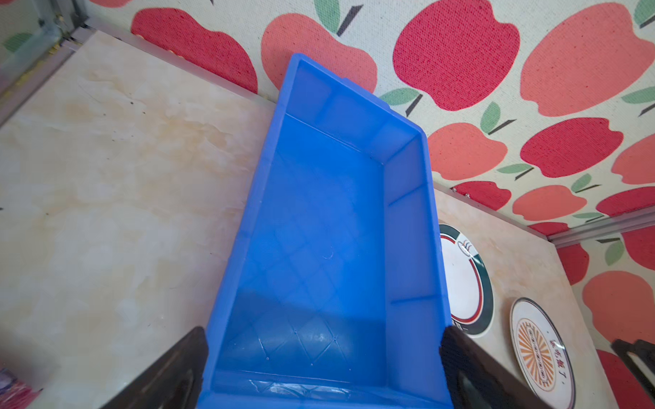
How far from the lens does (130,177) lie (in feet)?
0.84

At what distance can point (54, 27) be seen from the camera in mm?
305

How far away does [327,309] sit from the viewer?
29.0 cm

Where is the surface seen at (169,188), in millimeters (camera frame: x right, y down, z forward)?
(-180, -17, 271)

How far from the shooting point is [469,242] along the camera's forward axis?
488 mm

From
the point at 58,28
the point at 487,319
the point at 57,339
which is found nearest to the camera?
the point at 57,339

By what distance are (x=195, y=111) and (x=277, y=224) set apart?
18.5 centimetres

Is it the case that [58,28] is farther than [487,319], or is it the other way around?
[487,319]

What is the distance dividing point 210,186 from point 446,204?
1.546 ft

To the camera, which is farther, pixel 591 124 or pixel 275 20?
pixel 591 124

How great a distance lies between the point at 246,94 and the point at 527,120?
0.50 meters

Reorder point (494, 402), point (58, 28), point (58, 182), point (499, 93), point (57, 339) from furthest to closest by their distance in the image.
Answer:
point (499, 93), point (58, 28), point (58, 182), point (57, 339), point (494, 402)

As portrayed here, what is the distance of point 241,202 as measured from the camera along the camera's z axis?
303 mm

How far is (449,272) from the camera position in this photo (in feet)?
1.47

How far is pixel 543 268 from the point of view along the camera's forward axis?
2.084 ft

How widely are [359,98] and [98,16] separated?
0.38m

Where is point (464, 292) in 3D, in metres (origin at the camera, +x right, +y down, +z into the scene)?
(0.250, 0.150, 0.446)

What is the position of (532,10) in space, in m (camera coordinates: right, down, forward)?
(0.260, -0.232, 0.304)

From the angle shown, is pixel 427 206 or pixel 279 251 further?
pixel 427 206

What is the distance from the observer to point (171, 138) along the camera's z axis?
0.29 metres

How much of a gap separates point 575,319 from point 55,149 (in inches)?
39.82

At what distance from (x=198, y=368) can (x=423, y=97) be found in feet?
1.48

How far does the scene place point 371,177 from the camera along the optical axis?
1.445 ft
